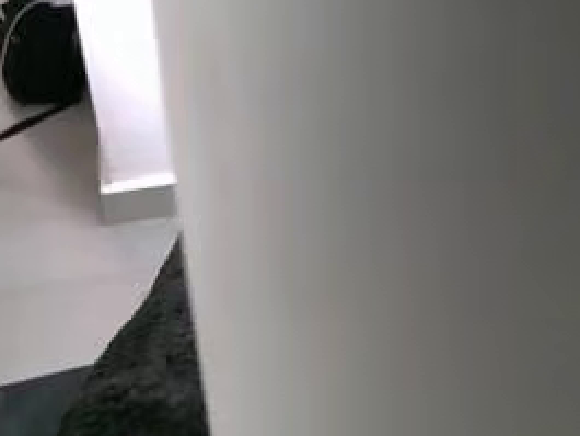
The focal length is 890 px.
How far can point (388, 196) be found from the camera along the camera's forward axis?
0.049m

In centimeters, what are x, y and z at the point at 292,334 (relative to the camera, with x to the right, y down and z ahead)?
(0.0, 0.7, 5.7)

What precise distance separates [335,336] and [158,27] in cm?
2.2

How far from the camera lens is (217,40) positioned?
49 mm

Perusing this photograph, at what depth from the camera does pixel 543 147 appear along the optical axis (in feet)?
0.149

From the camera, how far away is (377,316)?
5.3cm

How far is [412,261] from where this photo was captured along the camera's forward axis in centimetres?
5.0

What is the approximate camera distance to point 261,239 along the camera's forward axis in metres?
0.055

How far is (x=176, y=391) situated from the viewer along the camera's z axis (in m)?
0.071

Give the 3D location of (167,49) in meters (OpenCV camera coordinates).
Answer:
(-0.008, -0.011, 0.055)

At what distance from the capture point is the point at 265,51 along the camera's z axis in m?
0.047

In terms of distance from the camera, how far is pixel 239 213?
0.055 metres

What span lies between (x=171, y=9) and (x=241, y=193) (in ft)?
0.039

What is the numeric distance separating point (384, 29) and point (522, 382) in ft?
0.074

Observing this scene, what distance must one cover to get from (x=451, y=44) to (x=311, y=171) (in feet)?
0.036

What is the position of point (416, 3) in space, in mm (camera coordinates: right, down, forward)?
(6, -11, 44)
